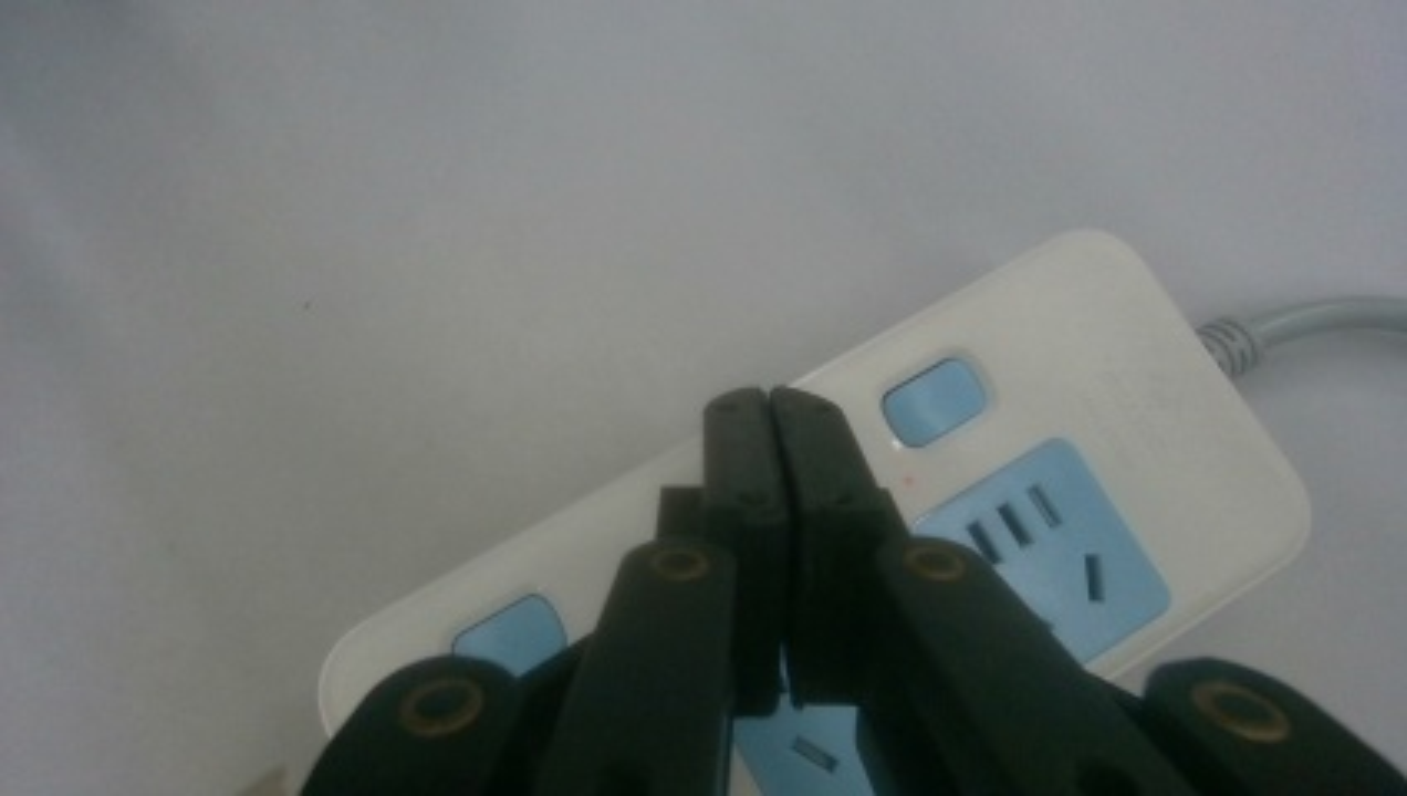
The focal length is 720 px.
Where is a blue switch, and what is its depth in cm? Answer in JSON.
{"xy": [934, 402], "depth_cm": 12.8}
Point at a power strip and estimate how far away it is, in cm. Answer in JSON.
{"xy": [1066, 446], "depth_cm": 12.6}
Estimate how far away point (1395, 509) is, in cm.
15.5
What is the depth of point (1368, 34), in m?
0.179
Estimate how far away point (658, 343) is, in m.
0.161
